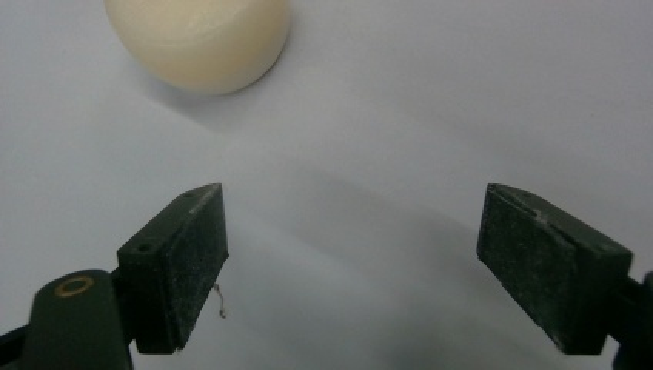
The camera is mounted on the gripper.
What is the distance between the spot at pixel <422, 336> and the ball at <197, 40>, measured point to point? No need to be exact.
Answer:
~122 mm
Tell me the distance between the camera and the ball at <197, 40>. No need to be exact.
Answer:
~109 mm
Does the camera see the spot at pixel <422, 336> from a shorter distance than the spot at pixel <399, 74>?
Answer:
Yes
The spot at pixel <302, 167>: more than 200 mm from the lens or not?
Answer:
No
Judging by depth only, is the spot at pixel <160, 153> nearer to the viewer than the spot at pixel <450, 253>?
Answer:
No
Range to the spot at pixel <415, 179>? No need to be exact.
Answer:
~120 mm
